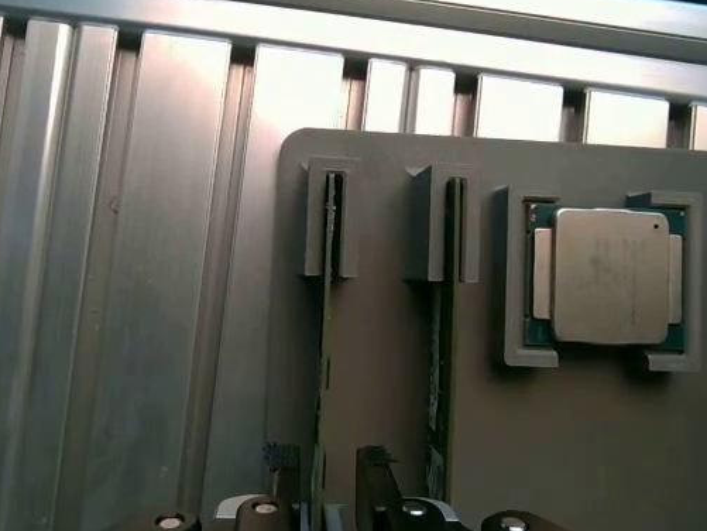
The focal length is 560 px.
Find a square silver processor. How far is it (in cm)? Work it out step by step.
Pixel: (611, 253)
Edge pixels: (609, 345), (613, 209)
Size in the image = √((613 − 609)² + (345 − 209)²) = 136 px
Physical size ≈ 4.3 cm
Depth = focal length × physical size ÷ size in the image = 560 × 4.3 ÷ 136 = 17.7 cm
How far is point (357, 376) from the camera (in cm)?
18.4
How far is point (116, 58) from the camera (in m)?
0.20
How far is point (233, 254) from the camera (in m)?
0.19
